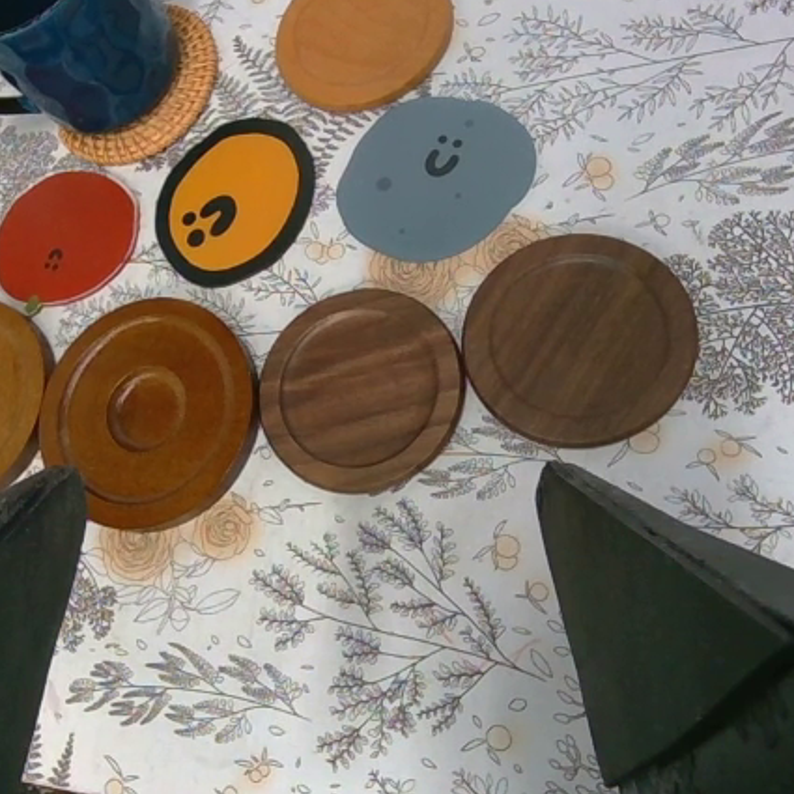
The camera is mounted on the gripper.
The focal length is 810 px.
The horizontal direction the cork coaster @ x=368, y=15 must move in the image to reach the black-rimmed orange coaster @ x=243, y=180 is left.
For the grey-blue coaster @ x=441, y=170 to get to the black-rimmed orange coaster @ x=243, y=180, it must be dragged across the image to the left.
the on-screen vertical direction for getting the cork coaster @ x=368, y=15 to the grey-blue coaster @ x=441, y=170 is down
